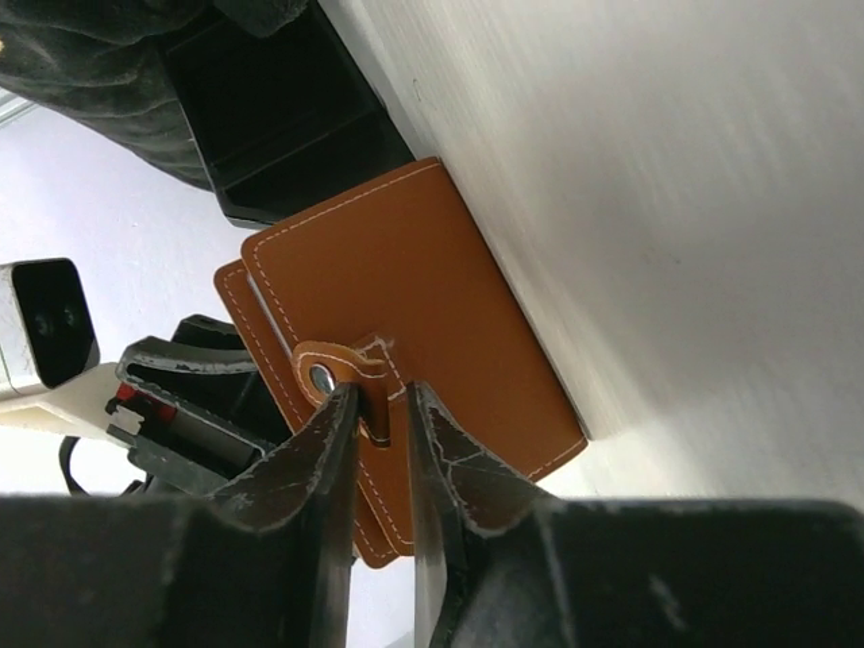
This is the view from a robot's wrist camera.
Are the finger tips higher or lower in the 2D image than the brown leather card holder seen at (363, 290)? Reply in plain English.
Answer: In the 2D image, the finger tips appear lower than the brown leather card holder seen at (363, 290).
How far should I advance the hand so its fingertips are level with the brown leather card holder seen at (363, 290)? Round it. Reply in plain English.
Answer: Looking down the gripper's axis, the fingertips are behind the brown leather card holder seen at (363, 290) by 3 centimeters.
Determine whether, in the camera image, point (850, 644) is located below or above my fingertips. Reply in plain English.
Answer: In the camera image, point (850, 644) is below the fingertips.
